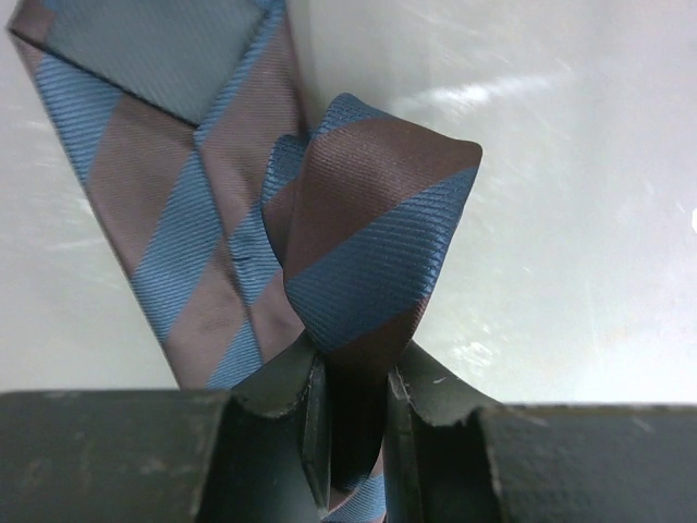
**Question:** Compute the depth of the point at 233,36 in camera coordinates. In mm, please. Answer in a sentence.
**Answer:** The point at 233,36 appears at a camera distance of 114 millimetres.

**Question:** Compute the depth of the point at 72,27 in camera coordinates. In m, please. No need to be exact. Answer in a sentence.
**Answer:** The depth of the point at 72,27 is 0.11 metres.

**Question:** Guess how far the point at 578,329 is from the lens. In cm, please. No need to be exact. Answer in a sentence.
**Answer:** The distance between the lens and the point at 578,329 is 19 centimetres.

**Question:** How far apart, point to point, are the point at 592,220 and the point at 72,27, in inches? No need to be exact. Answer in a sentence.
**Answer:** Taking depth into account, the point at 592,220 and the point at 72,27 are 7 inches apart.

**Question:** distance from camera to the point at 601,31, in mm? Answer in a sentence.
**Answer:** The z-distance from the camera to the point at 601,31 is 128 millimetres.

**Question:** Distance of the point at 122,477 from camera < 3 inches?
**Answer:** Yep.

